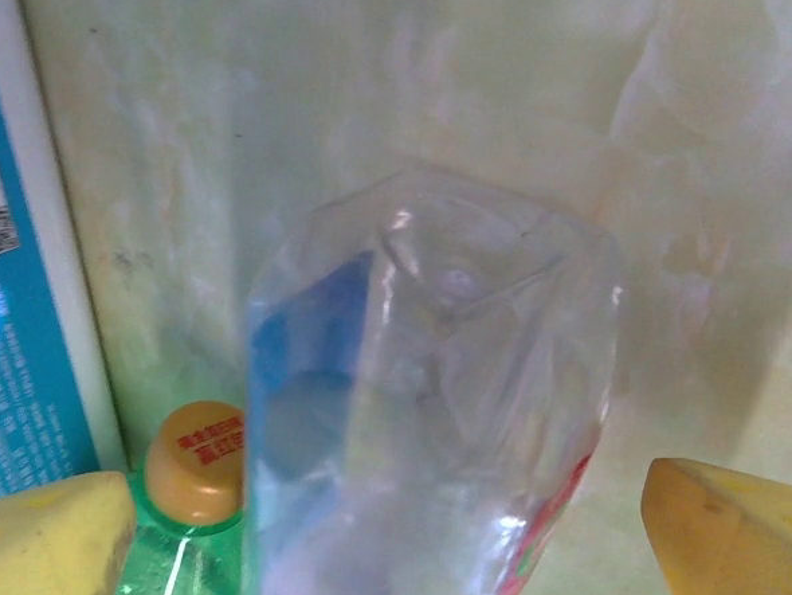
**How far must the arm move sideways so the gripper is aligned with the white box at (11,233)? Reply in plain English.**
10.2 centimeters to the left.

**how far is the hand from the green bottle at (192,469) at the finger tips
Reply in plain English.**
Estimated at 5.9 centimeters.

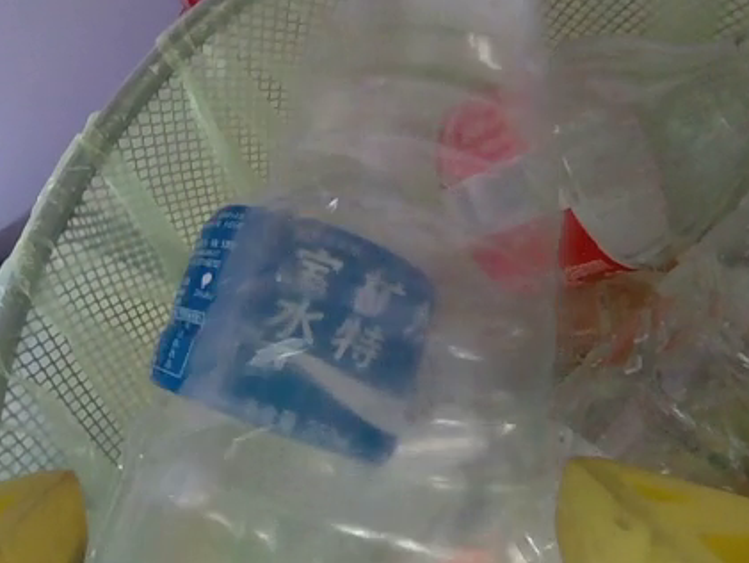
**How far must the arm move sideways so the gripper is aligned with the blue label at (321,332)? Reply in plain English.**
0.1 centimeters to the right.

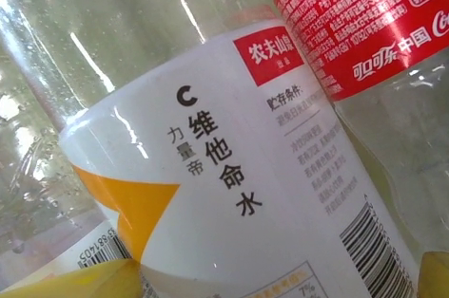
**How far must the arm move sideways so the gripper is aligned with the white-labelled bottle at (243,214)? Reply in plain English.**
0.8 centimeters to the left.

